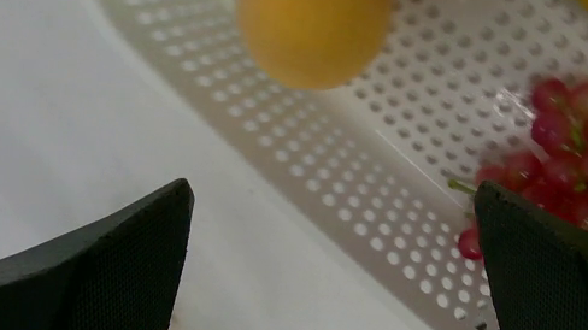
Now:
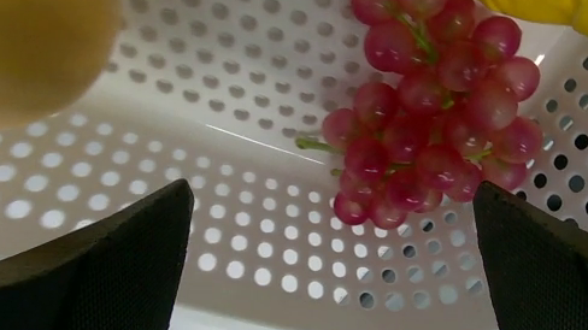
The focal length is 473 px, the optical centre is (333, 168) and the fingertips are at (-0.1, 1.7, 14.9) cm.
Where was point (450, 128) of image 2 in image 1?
[576, 208]
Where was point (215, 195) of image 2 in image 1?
[378, 192]
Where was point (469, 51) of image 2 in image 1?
out of view
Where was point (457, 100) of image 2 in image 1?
out of view
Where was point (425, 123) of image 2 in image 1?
[557, 195]
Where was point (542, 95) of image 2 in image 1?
out of view
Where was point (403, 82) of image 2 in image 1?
[549, 161]
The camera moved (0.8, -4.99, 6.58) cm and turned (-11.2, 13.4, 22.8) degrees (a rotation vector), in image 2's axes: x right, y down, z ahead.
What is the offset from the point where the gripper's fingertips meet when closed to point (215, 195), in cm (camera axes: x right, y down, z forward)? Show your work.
Same point in image 1: (378, 192)
Lens distortion: small
Without the rotation = (378, 192) rotated by (11.2, -13.4, -22.8) degrees = (257, 103)
Disparity in y = 103 - 195 = -92 px
Pixels from centre = 103 - 168 = -65 px
Depth = (focal length * move down - pixels from centre * move ahead) / disparity = (473 * (-4.99) - (-65) * 6.58) / (-92) = (-2360.27 - (-427.7)) / (-92) = -1932.57 / (-92) = 21.0 cm
Right of the camera = (x - centre x) * depth / focal length = (215 - 333) * 21.0 / 473 = -5.2 cm
Down from the camera = (y - centre y) * depth / focal length = (195 - 168) * 21.0 / 473 = 1.2 cm
From the fingertips = (right, down, depth) - fingertips = (-5.2, 1.2, 21.0) - (-0.1, 1.7, 14.9) = (-5.1, -0.5, 6.1) cm
Between the fingers? no
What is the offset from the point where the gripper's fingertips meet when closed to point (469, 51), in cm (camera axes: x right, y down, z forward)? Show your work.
Same point in image 1: out of view, so can't triangulate
Depth ≈ 17.1 cm
Right of the camera = (x - centre x) * depth / focal length = (469 - 333) * 17.1 / 473 = 4.9 cm
Down from the camera = (y - centre y) * depth / focal length = (51 - 168) * 17.1 / 473 = -4.2 cm
From the fingertips = (right, down, depth) - fingertips = (4.9, -4.2, 17.1) - (-0.1, 1.7, 14.9) = (5.0, -5.9, 2.2) cm
Between the fingers? no
